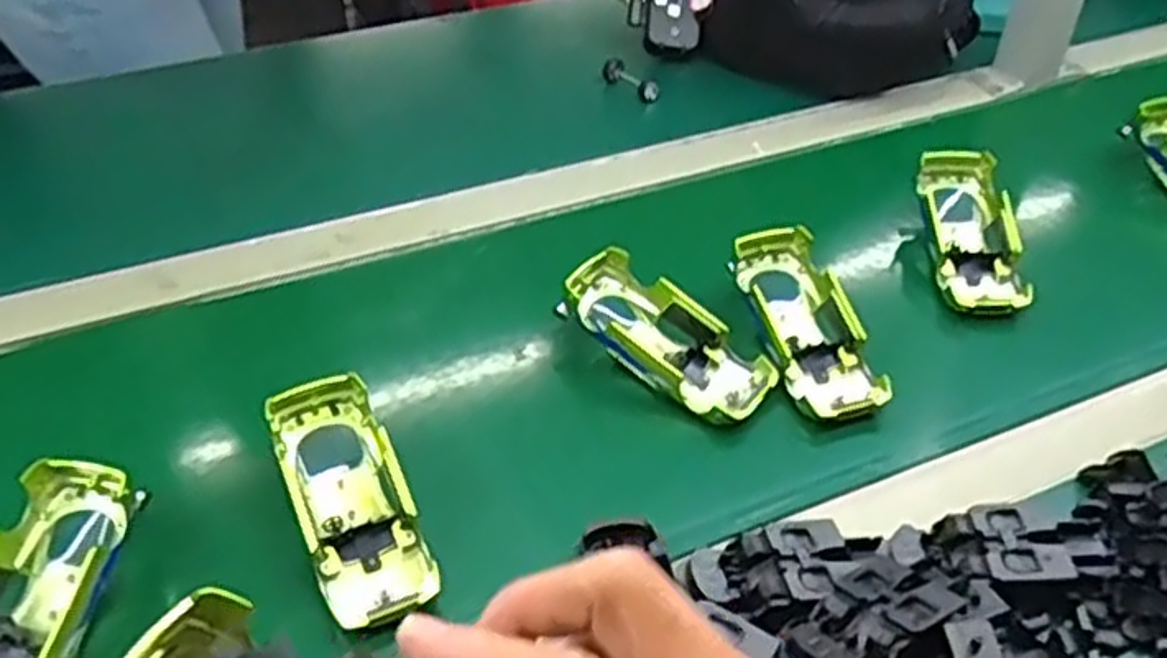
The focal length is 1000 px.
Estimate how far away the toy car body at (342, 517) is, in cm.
50.2
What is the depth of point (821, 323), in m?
0.58
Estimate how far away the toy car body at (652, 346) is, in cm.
59.3
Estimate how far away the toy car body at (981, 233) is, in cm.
67.6
